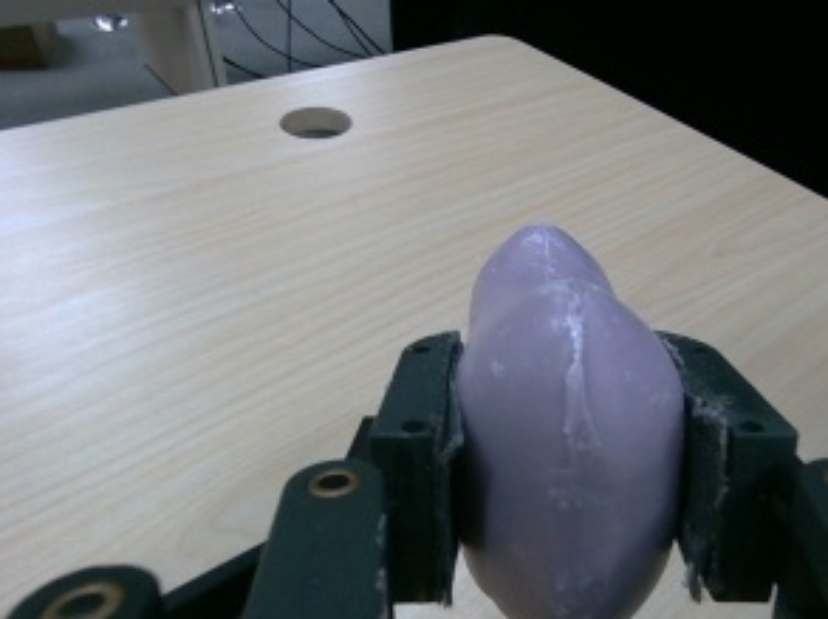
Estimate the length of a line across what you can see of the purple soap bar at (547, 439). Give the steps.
Physical span ≈ 2.8 cm
Endpoints: (467, 439), (682, 439)
Apparent span = 682 − 467 = 215 px
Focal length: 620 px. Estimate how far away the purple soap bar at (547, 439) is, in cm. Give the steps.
Depth = focal length × physical span / apparent span = 620 × 2.8 / 215 = 8.1 cm
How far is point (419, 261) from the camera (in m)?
0.341
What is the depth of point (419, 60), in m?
0.549
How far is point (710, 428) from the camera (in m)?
0.077
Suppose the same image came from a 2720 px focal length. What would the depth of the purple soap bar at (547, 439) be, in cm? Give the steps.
Depth = focal length × physical span / apparent span = 2720 × 2.8 / 215 = 35.4 cm
